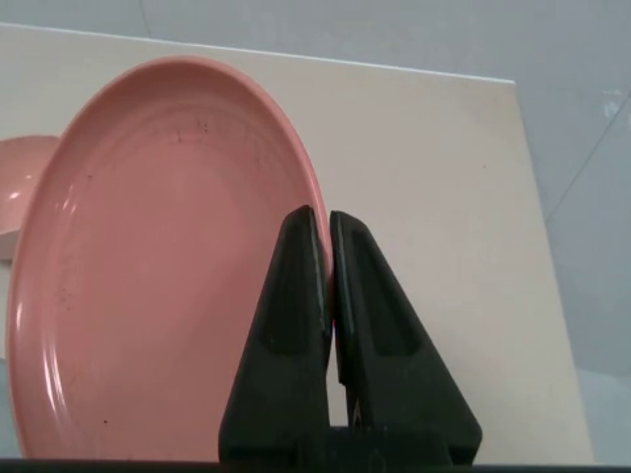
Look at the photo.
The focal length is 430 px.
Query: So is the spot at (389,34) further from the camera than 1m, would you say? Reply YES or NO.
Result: NO.
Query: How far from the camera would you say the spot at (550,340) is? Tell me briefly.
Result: The depth is 0.408m.
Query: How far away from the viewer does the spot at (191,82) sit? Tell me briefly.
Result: Roughly 0.169m from the viewpoint.
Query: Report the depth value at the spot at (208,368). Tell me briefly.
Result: I'd estimate 0.161m.
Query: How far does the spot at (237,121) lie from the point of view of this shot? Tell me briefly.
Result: Estimated at 0.166m.
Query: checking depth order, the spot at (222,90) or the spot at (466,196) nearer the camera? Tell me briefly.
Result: Going with the spot at (222,90).
